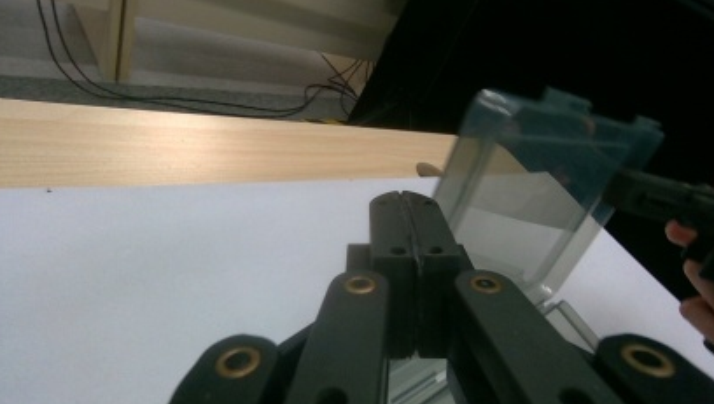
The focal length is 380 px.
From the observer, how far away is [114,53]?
1.227 m

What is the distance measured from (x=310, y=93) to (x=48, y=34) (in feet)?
3.364

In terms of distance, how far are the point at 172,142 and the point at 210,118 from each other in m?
0.051

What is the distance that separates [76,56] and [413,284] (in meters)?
1.601

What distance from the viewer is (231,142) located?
0.322 m

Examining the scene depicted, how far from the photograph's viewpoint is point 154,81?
1401 mm

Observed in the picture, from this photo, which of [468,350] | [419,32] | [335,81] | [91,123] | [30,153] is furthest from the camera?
[335,81]

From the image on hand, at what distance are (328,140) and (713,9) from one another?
922 mm

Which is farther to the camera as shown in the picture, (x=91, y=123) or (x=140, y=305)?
(x=91, y=123)

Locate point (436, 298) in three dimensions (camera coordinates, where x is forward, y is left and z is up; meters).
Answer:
(0.077, -0.016, -0.020)

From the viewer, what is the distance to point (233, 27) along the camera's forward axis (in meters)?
1.370

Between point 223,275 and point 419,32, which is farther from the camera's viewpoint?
point 419,32

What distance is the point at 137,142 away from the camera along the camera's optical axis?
10.79 inches

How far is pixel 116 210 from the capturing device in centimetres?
20.4

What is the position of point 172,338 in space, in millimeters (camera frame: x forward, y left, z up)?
(174, 84, -62)

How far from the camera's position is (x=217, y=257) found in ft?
0.698

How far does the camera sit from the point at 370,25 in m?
1.676

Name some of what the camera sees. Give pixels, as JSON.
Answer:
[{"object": "lid", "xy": [532, 181]}]
